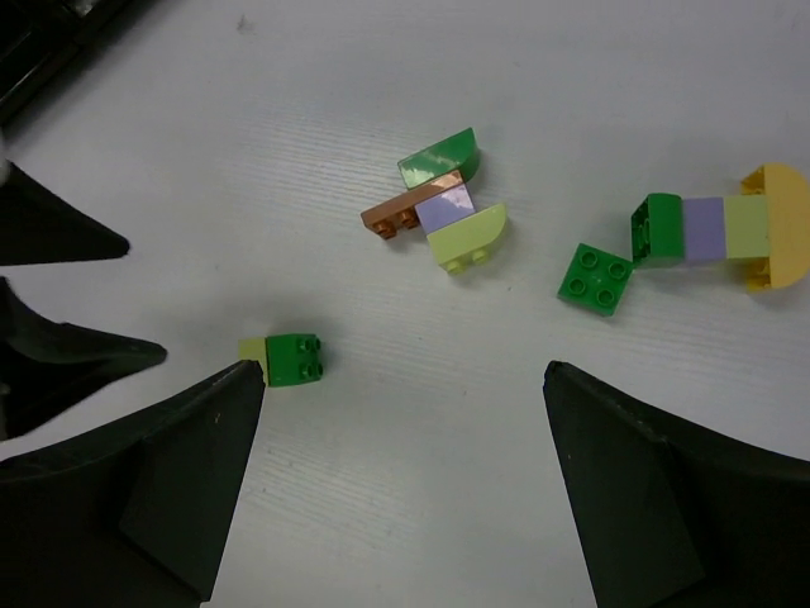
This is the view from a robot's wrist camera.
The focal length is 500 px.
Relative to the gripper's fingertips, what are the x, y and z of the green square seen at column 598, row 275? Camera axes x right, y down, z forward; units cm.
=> 10.8, -3.5, 12.3
